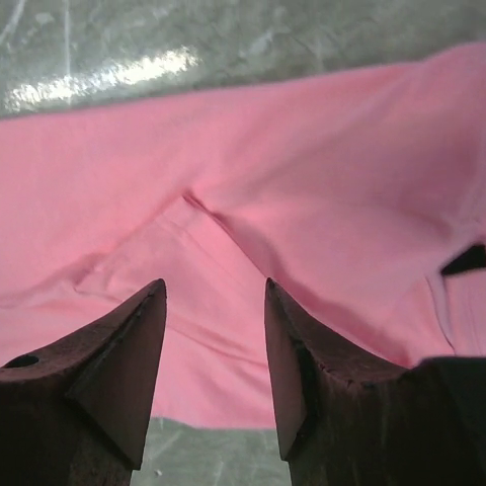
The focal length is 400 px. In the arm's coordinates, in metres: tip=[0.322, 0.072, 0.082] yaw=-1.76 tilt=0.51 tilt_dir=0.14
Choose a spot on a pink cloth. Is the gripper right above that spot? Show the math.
Pink cloth: pixel (339, 186)
Going straight down, the gripper lands at: (242, 224)
Error right in the picture: about 0.049 m
Error up in the picture: about 0.023 m
Picture right, in the arm's axes = (cos(yaw), sin(yaw)) = (cos(-1.76), sin(-1.76)) = (-0.188, -0.982)
Picture up, in the arm's axes = (-sin(yaw), cos(yaw)) = (0.982, -0.188)
Move = error right * picture right + error up * picture up = 0.049 * (-0.188, -0.982) + 0.023 * (0.982, -0.188) = (0.013, -0.052) m
Target = tip + move = (0.322, 0.072) + (0.013, -0.052) = (0.335, 0.020) m
Distance to move = sqrt(0.013^2 + (-0.052)^2) = 0.054 m
Lined up (within 0.02 m)? 0.054 >= 0.02, so no
